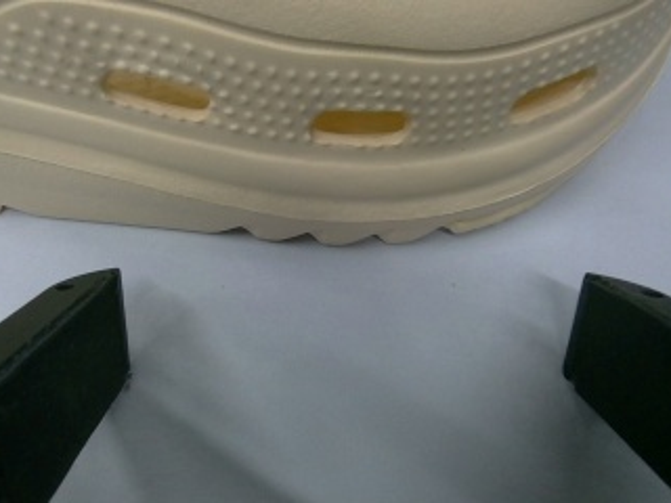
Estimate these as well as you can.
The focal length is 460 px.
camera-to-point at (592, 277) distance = 8.5 centimeters
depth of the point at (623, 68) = 10.3 centimeters
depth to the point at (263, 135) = 9.1 centimeters
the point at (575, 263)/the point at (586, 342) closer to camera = the point at (586, 342)
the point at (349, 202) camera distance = 10.6 centimeters
